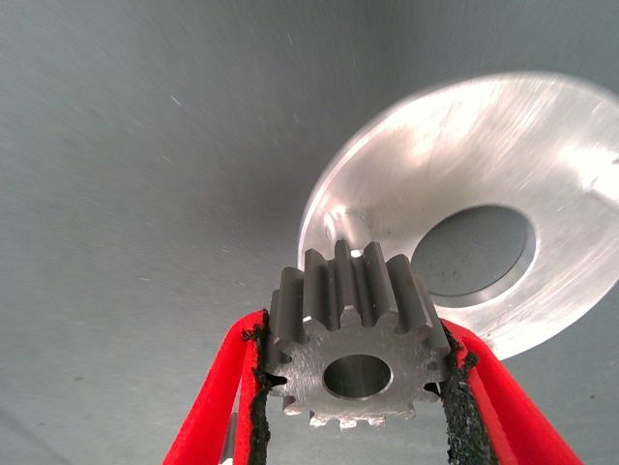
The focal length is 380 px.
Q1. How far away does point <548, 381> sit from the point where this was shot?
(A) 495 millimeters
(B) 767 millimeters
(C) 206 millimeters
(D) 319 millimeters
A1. (C) 206 millimeters

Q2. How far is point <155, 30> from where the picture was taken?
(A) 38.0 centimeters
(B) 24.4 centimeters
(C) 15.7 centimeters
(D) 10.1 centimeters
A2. (D) 10.1 centimeters

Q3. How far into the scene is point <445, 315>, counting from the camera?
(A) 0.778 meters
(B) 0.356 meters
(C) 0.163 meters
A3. (C) 0.163 meters

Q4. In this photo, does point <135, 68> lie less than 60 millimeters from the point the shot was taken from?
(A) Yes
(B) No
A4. (B) No

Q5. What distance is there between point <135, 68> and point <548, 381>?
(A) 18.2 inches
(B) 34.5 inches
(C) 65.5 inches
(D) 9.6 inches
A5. (D) 9.6 inches

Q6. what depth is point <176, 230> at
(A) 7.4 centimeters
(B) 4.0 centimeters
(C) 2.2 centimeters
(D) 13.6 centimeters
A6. (D) 13.6 centimeters

